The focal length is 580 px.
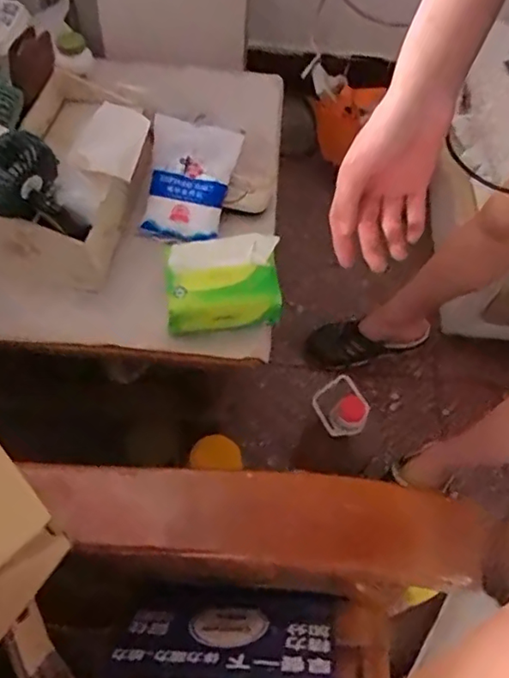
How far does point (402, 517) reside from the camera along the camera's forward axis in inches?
22.60

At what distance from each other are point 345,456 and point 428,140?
2.630 feet

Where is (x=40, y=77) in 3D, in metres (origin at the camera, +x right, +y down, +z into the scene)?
(-0.279, -0.341, 0.741)

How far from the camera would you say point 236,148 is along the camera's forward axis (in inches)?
31.21

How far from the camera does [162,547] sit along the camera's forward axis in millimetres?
523

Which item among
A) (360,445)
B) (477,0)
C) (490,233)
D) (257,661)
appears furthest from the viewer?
(360,445)

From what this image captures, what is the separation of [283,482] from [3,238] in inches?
16.32

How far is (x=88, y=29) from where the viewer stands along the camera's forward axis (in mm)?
1002

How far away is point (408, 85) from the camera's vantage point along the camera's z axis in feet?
1.36

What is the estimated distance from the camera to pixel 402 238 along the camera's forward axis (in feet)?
1.60

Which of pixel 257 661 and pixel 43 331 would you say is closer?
pixel 257 661

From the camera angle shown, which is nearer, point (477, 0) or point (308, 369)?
point (477, 0)

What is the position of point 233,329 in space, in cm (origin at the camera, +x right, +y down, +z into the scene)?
(-2.6, -1.1, 69.3)

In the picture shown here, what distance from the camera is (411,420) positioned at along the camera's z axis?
1.19 meters

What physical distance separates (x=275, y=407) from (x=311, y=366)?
0.12m

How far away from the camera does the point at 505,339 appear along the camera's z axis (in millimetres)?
1256

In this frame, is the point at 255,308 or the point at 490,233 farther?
the point at 490,233

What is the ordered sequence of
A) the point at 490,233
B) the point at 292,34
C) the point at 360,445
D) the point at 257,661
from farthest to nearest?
the point at 292,34
the point at 360,445
the point at 490,233
the point at 257,661

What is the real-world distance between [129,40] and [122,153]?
0.51 meters

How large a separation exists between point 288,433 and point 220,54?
0.87 meters

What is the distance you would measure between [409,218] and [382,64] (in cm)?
141.6

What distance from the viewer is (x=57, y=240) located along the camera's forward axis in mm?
684

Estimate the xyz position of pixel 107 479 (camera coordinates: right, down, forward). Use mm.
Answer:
(-140, 133, 551)
